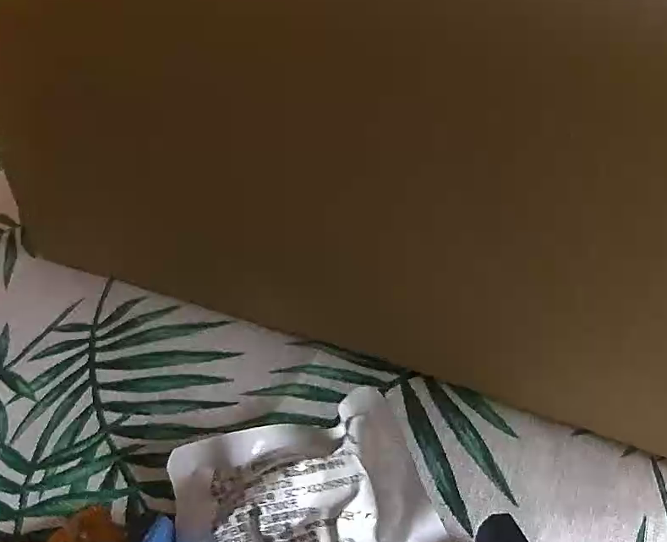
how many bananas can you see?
there aren't any bananas in view.

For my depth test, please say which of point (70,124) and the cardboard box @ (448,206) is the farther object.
point (70,124)

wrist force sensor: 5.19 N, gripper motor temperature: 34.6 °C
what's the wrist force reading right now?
the wrist force sensor reads 5.19 N.

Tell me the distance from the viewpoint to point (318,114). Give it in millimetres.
110

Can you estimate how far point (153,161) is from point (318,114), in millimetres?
54

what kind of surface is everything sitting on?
it's a pale cloth with a green palm leaf print.

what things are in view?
a big brown cardboard-looking thing, a white packet with dark print, and bits of something orange, something blue and something black at the bottom edge

